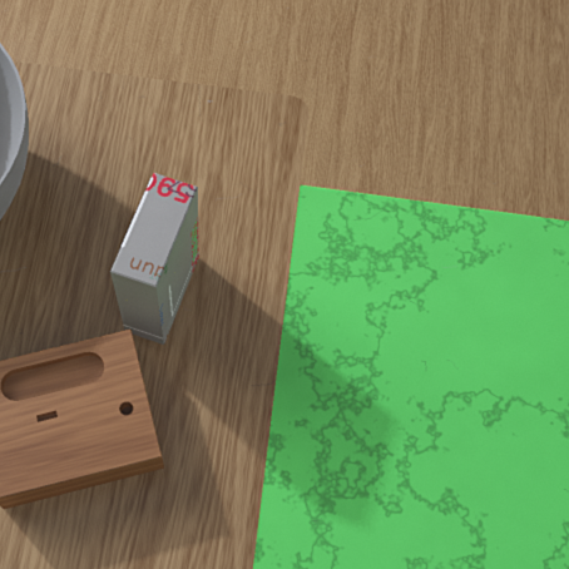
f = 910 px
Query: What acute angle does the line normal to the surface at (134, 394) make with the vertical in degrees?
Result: 0
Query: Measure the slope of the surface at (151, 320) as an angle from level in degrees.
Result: 90
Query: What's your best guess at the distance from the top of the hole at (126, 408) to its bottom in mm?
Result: 11
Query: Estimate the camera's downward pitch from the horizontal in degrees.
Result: 67
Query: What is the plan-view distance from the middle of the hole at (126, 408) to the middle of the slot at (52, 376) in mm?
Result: 47
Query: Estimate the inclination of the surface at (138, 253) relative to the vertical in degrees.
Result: 90
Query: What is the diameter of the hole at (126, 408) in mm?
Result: 8
